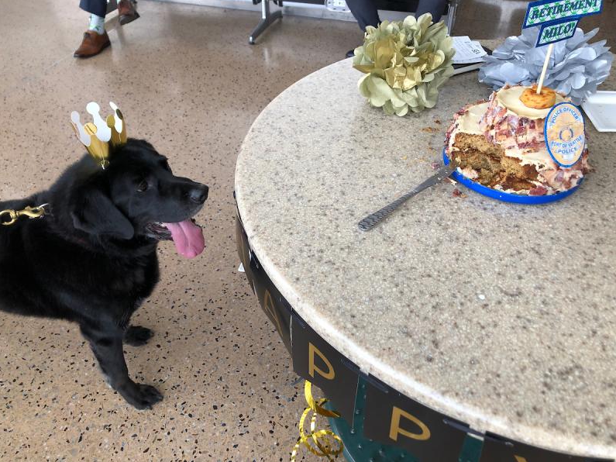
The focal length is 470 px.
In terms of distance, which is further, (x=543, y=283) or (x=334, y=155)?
(x=334, y=155)

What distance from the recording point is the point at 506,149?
0.87 m

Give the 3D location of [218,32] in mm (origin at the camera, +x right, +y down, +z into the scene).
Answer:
(-654, -1452, 3482)

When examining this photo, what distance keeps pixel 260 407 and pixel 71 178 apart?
0.81 m

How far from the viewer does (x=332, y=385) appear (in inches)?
29.8

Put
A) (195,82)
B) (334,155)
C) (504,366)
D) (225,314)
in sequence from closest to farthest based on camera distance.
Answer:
(504,366) → (334,155) → (225,314) → (195,82)

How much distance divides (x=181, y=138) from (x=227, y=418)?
151 centimetres

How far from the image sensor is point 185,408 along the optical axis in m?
1.38

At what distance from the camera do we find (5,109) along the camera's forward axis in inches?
105

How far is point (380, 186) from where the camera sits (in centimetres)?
93

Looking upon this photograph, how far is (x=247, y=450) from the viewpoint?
1.29m

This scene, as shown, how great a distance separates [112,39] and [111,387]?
2.86m

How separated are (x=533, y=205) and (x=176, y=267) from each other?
1.29 m

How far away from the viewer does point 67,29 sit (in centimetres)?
357

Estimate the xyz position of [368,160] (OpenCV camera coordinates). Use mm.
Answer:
(127, -150, 1002)

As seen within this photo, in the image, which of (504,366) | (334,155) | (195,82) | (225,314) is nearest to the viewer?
(504,366)

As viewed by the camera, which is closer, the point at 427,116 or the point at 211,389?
the point at 427,116

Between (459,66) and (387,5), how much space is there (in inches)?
76.3

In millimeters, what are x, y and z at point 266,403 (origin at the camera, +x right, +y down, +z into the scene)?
(-123, 505, 1391)

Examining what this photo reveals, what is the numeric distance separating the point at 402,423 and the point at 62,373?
47.6 inches

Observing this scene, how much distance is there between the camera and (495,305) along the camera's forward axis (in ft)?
2.35

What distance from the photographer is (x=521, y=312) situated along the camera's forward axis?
0.71m

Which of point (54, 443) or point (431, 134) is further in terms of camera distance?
point (54, 443)
